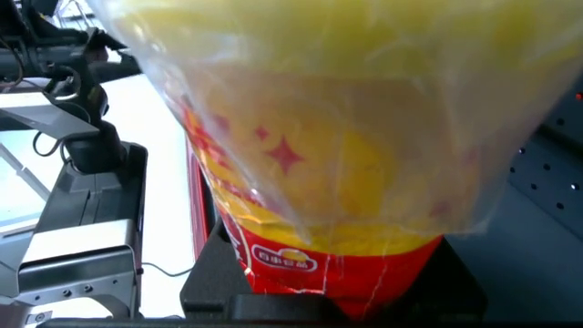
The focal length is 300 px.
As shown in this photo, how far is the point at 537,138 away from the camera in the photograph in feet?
0.901

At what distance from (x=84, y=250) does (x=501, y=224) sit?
1.695ft

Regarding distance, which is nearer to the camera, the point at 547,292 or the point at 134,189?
the point at 547,292

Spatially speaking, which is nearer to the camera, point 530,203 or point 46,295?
point 530,203

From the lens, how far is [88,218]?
0.462m

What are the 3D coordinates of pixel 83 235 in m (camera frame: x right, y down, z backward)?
(-0.308, 0.107, -0.440)

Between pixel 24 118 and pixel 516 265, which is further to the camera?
pixel 24 118

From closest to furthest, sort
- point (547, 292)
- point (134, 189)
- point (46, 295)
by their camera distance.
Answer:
point (547, 292), point (46, 295), point (134, 189)

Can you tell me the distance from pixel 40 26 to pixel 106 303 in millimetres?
378

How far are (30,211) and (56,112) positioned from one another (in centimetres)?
125.5

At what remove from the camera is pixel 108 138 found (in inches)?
20.24

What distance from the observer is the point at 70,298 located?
0.394 m

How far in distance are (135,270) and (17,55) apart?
0.332m

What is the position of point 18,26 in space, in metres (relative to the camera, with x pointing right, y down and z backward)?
(-0.350, -0.177, -0.381)

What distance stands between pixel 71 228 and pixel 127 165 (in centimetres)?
14.4

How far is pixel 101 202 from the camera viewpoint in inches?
19.20

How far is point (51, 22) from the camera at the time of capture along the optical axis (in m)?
0.403

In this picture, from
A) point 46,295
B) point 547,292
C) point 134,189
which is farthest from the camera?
point 134,189

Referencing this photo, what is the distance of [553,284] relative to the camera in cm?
22.8

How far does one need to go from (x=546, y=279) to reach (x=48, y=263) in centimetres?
56.7

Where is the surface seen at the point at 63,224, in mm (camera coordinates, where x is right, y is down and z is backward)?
(-346, 93, -451)

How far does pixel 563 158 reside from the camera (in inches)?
10.11

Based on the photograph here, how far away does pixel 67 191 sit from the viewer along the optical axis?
1.638 feet
